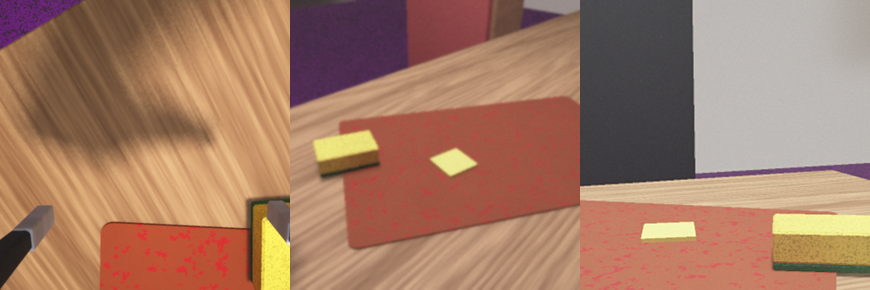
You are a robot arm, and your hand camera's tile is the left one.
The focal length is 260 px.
[request] Is the sponge located on the left relative to the gripper in this image? Answer yes or no.
[reply] No.
[request] Vertically, in the gripper's view, how far is the sponge from the jaws' center line?
[reply] 8.1 centimeters down.
[request] Would the hand remain short of the sponge following a 12 centimeters forward move along its axis? Answer yes or no.
[reply] No.
